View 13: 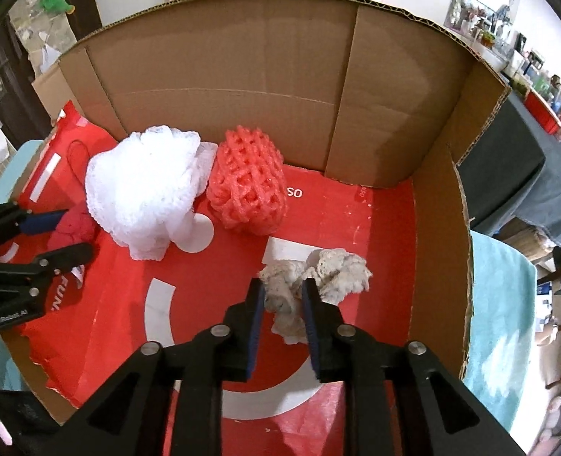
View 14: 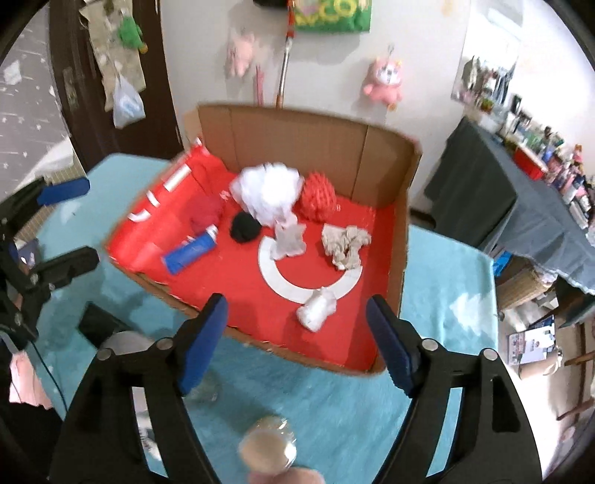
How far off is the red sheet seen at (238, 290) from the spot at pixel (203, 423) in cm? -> 17 cm
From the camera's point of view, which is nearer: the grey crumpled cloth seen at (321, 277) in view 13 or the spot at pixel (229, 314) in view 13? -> the spot at pixel (229, 314) in view 13
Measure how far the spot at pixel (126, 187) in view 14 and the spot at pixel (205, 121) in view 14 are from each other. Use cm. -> 24 cm
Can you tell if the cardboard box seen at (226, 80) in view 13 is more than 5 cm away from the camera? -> yes
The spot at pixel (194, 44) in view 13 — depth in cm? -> 11 cm
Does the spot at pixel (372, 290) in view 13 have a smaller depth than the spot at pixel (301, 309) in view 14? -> yes
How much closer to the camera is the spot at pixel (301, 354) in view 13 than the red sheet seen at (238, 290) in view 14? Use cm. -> 14 cm
